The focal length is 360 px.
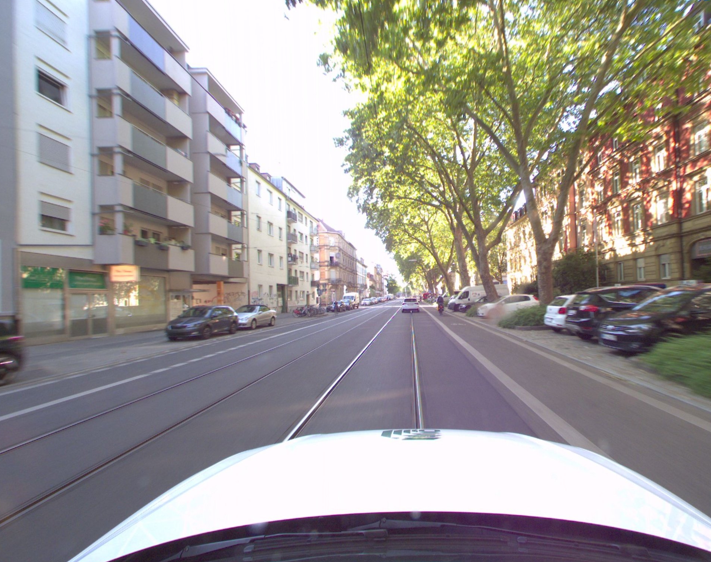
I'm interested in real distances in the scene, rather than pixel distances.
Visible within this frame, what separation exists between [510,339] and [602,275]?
21340mm

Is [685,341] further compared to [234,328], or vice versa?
[234,328]

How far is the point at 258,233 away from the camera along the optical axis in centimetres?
3787

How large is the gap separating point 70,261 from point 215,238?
11.5 m

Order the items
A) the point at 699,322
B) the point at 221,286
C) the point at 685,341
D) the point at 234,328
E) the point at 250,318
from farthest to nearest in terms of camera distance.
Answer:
the point at 221,286 → the point at 250,318 → the point at 234,328 → the point at 699,322 → the point at 685,341

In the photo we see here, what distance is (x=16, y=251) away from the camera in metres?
15.8

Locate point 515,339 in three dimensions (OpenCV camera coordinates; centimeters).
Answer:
(571, 203, 1199)

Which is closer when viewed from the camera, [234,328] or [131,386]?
[131,386]

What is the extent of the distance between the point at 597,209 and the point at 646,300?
26.5m

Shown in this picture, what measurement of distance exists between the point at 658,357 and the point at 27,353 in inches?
536

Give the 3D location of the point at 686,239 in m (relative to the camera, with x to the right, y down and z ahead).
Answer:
(20.18, -2.54, 19.34)

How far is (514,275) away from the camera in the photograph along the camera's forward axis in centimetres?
5501

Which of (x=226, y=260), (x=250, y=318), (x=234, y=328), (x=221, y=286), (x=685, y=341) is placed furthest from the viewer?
(x=221, y=286)

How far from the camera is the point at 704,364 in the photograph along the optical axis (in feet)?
16.0

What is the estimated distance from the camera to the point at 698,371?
4.84m

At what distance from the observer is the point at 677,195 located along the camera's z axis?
1980cm

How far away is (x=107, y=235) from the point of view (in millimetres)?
19118

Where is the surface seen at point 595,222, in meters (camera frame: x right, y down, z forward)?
(18.39, -4.46, 25.23)

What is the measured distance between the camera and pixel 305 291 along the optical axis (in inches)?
2112

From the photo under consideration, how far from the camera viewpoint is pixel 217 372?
825 centimetres

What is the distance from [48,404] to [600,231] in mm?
35679

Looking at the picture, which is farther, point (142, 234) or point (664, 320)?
point (142, 234)

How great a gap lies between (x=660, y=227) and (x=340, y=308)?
33238mm
